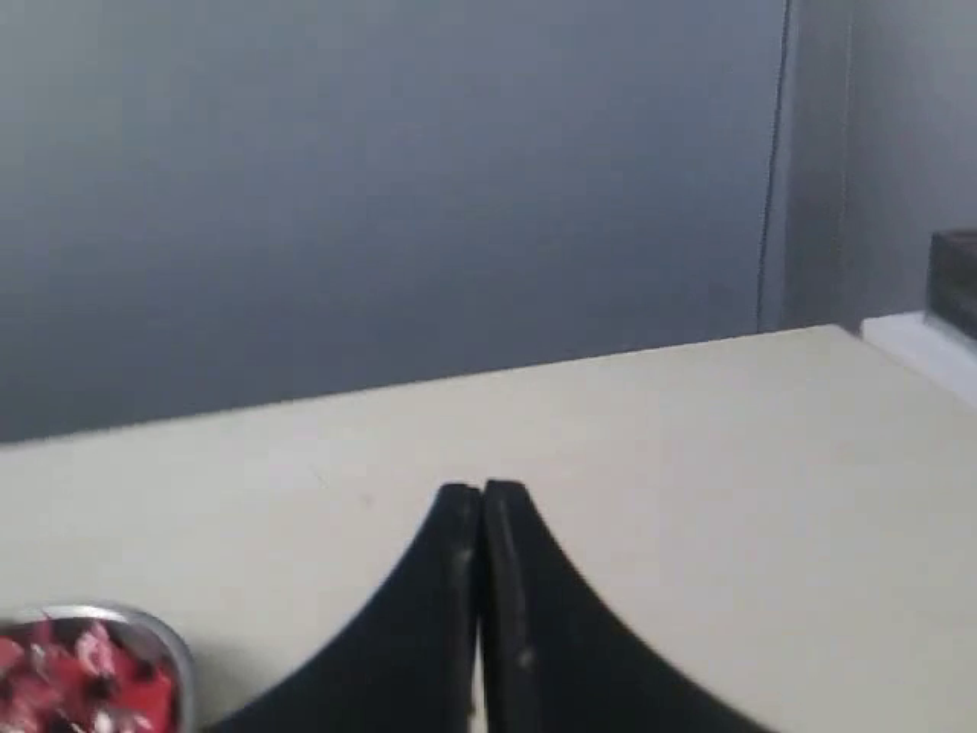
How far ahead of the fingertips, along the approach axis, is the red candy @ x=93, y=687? 19.3 centimetres
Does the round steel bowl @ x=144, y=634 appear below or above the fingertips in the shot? below
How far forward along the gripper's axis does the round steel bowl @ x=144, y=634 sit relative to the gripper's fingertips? 21.6 centimetres
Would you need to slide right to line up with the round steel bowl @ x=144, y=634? no
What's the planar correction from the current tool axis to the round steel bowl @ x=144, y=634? 17.5 centimetres left; 21.3 centimetres down
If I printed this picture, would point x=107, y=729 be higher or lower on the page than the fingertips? lower
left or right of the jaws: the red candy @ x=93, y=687 left
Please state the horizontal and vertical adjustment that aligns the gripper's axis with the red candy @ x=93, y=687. 19.2 centimetres left; 22.5 centimetres down
